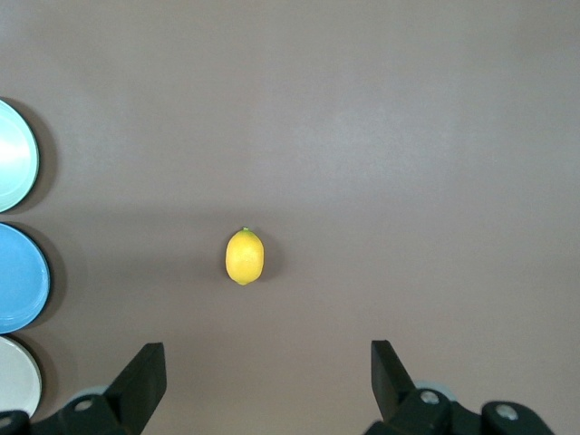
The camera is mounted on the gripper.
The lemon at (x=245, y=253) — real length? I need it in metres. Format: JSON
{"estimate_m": 0.090}
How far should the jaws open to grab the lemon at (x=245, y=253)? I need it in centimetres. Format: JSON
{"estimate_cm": 5.8}
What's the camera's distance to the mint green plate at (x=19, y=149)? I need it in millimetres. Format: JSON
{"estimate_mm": 572}
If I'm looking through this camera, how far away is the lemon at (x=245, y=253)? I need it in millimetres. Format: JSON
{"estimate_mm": 542}
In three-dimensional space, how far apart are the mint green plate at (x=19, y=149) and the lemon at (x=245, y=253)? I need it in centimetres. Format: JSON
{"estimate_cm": 41.3}
